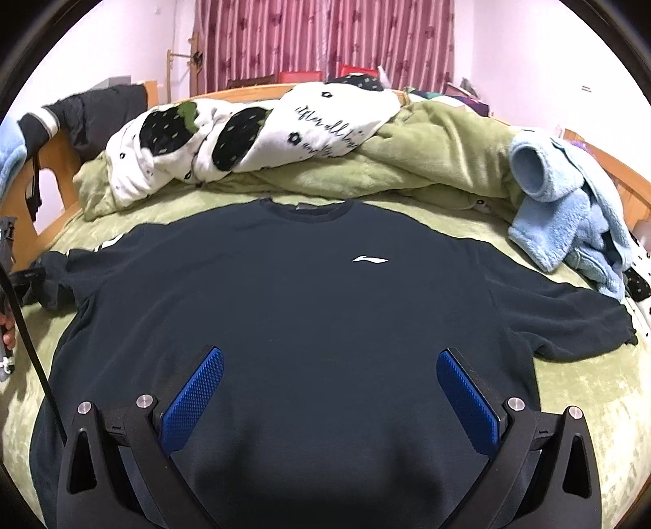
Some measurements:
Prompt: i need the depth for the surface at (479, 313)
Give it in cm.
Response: 27.0 cm

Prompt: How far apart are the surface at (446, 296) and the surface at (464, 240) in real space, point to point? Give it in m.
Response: 0.158 m

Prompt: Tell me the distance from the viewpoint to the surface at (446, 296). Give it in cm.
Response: 29.3 cm

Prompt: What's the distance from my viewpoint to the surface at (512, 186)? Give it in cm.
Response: 41.0 cm

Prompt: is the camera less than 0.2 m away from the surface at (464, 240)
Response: no

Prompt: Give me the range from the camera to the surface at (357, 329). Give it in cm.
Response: 25.6 cm

